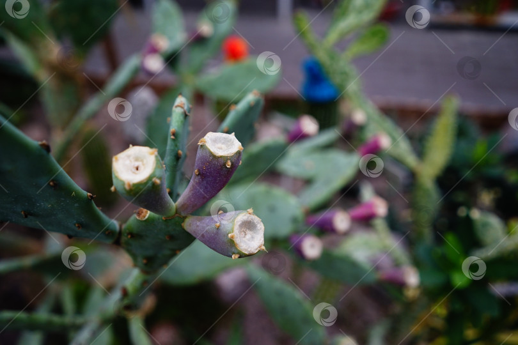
Q1. Need the purple cactus fruit at (210, 170)'s length.
A1. About 5.0cm

Q2. Estimate the distance that separates the purple cactus fruit at (210, 170) and the green leaf at (440, 140).
A2. About 52.5cm

Q3. Identify the one closer to the camera: the purple cactus fruit at (210, 170) or the green cactus pad at (176, 143).
A3. The purple cactus fruit

